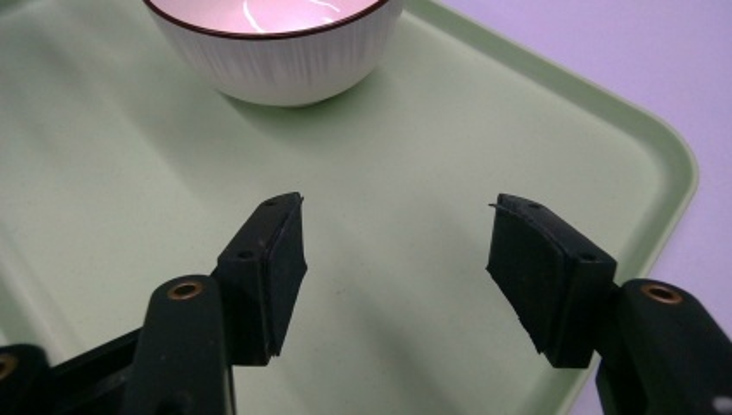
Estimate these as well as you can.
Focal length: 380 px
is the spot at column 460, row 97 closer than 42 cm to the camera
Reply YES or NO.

YES

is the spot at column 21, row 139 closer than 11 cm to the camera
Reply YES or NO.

NO

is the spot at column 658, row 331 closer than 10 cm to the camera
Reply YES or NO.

YES

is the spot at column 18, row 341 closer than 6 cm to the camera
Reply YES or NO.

NO

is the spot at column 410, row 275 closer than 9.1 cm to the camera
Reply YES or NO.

NO

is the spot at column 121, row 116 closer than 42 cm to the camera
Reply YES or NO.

YES

